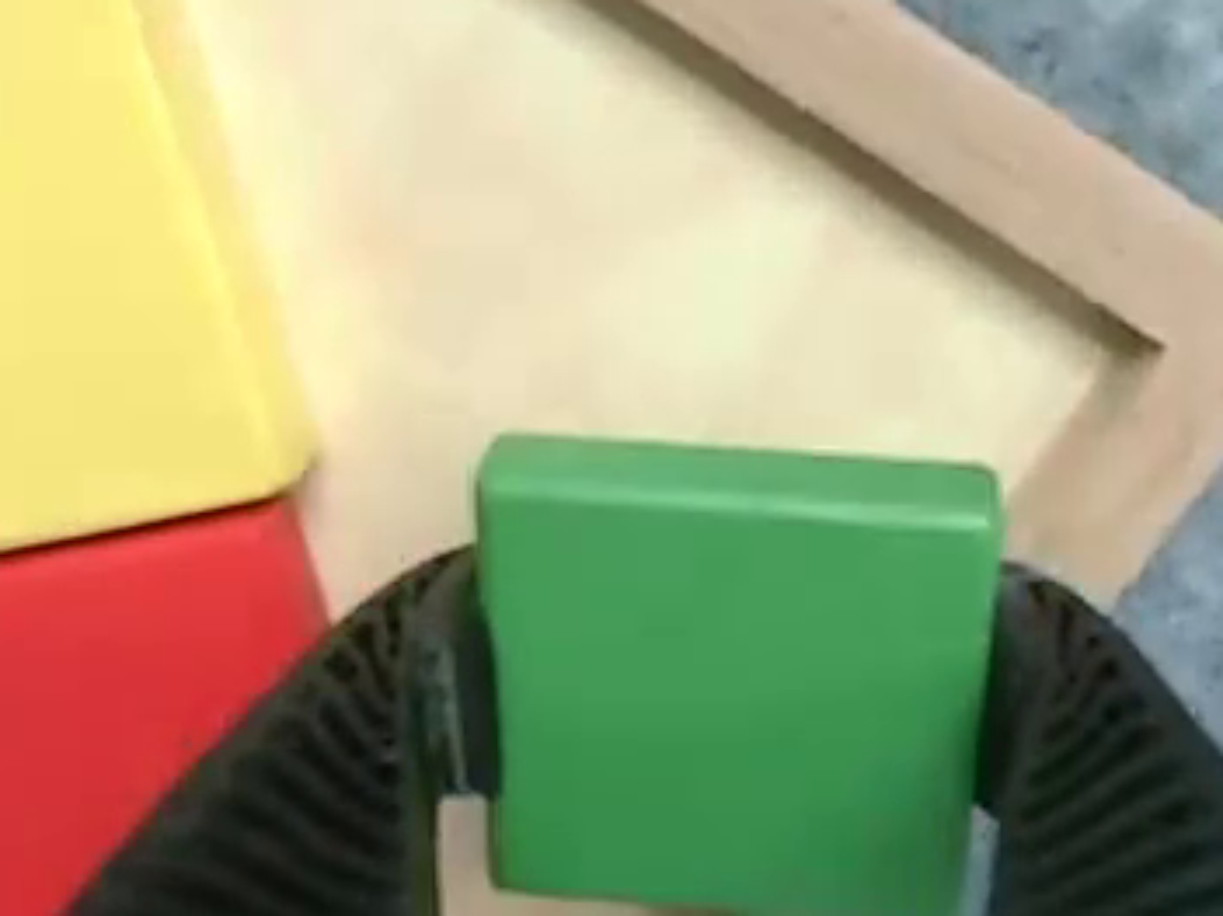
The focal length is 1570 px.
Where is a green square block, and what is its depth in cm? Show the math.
Position in the image: (736, 635)
Endpoints: (497, 664), (980, 699)
Apparent size = sqrt((980 - 497)**2 + (699 - 664)**2) = 484 px
True size ~ 3.5 cm
Distance from the camera = focal length * true size / apparent size = 1570 * 3.5 / 484 = 11.4 cm
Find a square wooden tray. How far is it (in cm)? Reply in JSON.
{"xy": [597, 161], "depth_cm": 12.9}
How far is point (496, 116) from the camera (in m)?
0.128
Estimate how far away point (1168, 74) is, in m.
0.130
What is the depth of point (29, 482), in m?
0.128
